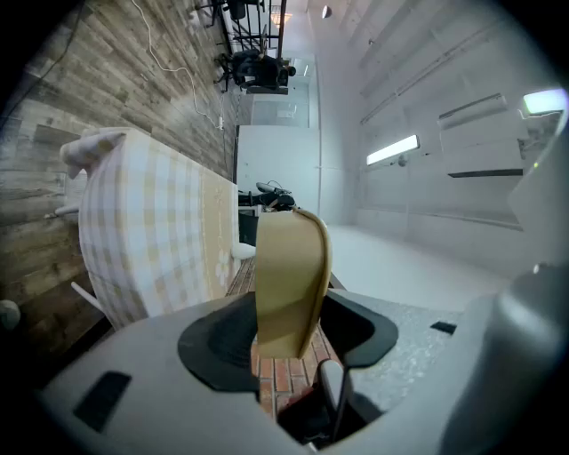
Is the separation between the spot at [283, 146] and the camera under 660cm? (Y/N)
Y

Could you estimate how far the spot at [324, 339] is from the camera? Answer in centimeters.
52

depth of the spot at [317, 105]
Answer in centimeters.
318

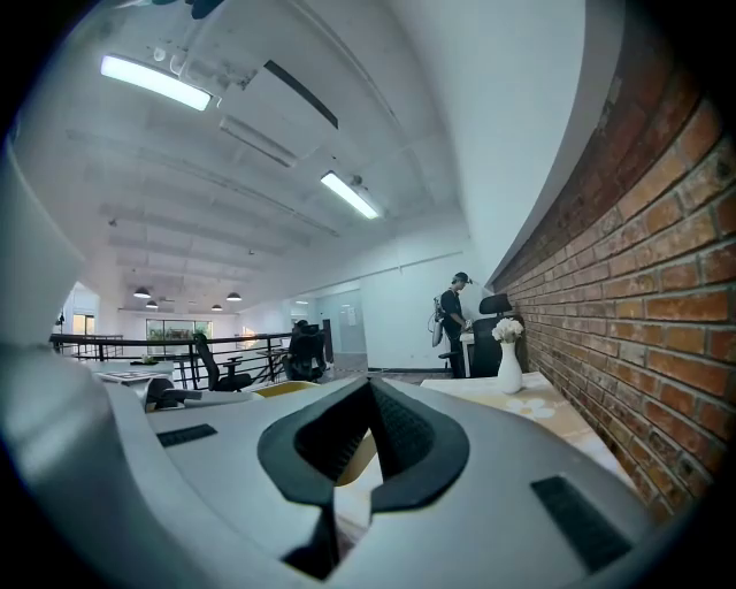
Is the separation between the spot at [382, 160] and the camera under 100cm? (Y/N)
N

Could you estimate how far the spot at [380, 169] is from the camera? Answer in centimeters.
234

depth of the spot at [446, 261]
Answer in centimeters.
307

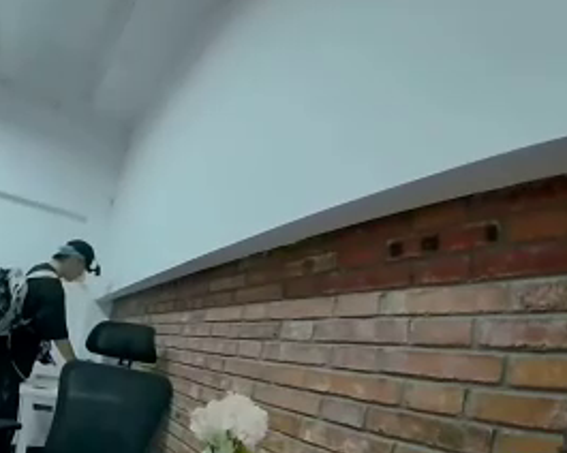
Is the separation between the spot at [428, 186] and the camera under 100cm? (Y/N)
Y

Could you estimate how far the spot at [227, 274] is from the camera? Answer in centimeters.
119

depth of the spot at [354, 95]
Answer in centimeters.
81

